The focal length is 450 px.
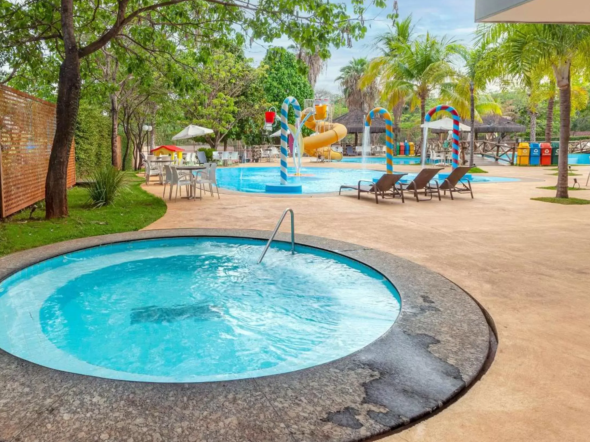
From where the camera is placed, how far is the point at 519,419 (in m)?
2.43

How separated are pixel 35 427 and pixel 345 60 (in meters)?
79.3

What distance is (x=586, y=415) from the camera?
2.48 metres

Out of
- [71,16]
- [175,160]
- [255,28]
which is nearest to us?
[71,16]

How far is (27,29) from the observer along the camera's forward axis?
849cm

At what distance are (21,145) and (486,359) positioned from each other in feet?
28.6

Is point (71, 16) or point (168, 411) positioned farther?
point (71, 16)

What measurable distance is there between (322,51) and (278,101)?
26.6 metres

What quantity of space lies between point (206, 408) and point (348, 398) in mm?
778

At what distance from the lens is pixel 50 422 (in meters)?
2.27

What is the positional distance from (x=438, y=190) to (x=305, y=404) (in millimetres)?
9916

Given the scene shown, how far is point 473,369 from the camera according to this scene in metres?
2.91

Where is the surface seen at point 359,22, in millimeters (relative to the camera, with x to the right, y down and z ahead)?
(1242, -3836, 8588)

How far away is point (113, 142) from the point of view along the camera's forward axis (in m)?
17.5

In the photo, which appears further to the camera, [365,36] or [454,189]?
[454,189]

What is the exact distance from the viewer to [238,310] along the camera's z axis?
187 inches

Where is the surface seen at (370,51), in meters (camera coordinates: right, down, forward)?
(4.58, -10.39, 27.42)

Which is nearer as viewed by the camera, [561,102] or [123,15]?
[123,15]

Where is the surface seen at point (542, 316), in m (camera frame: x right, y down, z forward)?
(2.05, 0.79, 3.87)

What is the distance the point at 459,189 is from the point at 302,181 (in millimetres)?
6786

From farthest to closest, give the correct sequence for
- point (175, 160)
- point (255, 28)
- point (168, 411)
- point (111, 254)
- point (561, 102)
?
point (175, 160) > point (561, 102) > point (255, 28) > point (111, 254) > point (168, 411)

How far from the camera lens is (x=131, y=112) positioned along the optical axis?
20.3m

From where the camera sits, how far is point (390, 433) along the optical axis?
7.62 ft
